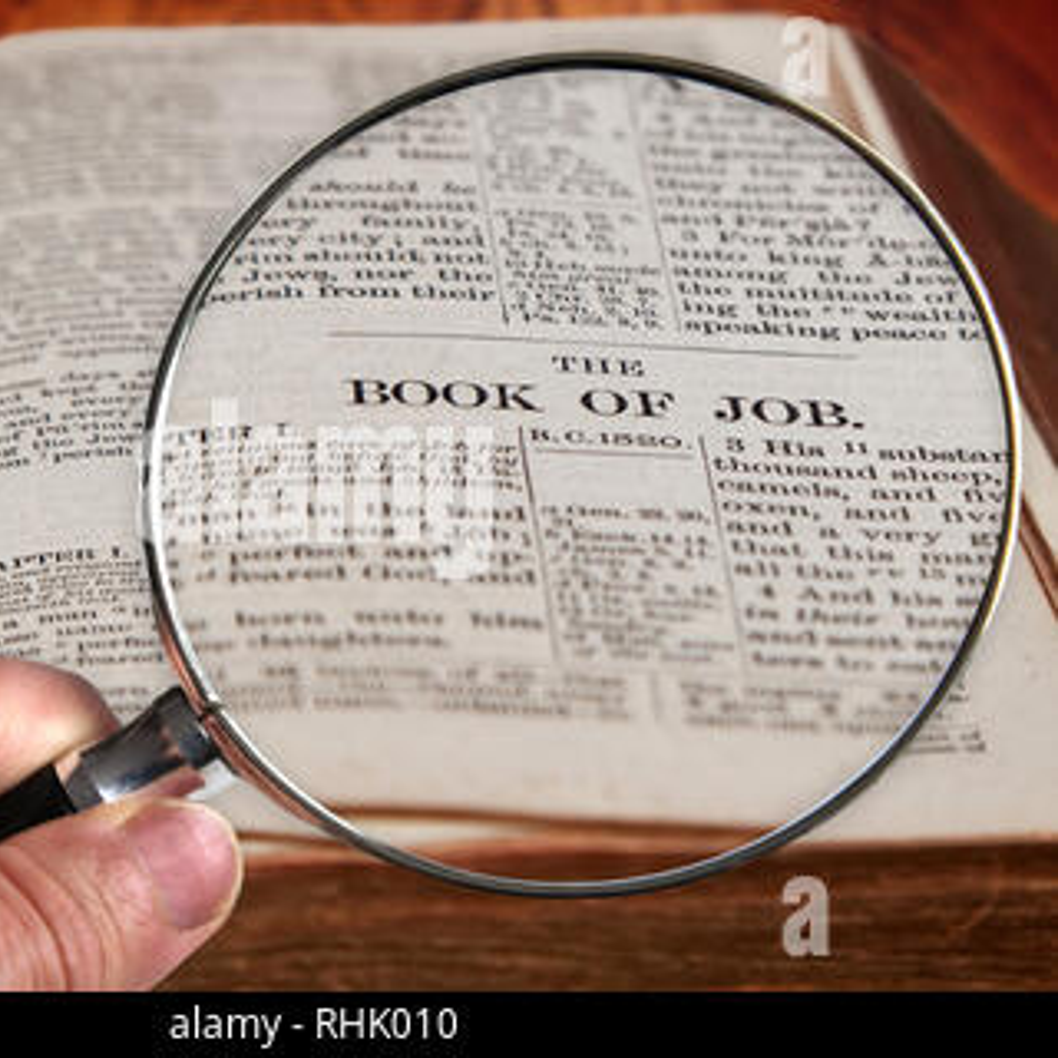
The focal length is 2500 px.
> How far does the magnifying glass at (567,481) lie from the point of view of this shot, in centimetres? Answer in JSON.
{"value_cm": 25.7}
> What's the minimum gripper opening that fits around the magnifying glass metal rim at (418,861), in centimetres? Answer in JSON.
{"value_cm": 8.9}
> In this picture, how far from the camera is the magnifying glass metal rim at (418,861), in centimetres? Answer in JSON.
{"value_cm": 24.8}
